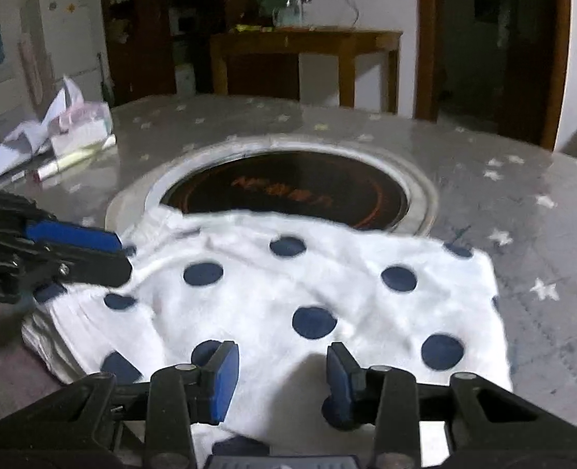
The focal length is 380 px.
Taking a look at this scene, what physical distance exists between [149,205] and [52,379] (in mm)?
216

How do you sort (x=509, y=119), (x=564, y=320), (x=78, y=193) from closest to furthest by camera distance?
(x=564, y=320) < (x=78, y=193) < (x=509, y=119)

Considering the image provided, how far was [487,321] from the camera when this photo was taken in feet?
0.54

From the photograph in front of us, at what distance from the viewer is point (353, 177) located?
0.40 meters

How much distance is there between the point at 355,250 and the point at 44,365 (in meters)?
0.20

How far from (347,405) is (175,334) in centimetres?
10.0

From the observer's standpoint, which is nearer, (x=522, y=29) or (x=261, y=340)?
(x=261, y=340)

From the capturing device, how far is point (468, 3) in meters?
3.12

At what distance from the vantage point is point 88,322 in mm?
162

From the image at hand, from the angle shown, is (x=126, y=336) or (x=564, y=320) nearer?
(x=126, y=336)

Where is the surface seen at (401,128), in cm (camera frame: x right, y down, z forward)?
(16.7, -15.9, 54.0)

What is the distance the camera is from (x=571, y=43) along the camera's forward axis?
1408 millimetres

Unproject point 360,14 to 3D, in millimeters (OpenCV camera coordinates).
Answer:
(432, -1330, 2023)

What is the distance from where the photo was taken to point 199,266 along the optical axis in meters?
0.20

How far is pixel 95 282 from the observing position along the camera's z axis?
17.9cm

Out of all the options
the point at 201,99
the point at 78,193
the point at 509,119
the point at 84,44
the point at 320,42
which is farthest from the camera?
the point at 84,44

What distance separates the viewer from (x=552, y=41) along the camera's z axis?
59.69 inches

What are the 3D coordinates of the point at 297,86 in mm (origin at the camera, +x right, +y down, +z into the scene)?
(63, -1011, 2485)

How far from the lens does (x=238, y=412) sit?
13.7 cm

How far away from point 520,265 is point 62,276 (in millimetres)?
299

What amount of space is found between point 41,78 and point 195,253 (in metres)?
3.55

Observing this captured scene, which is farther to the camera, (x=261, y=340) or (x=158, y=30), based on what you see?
(x=158, y=30)

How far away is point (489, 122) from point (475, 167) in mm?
3146
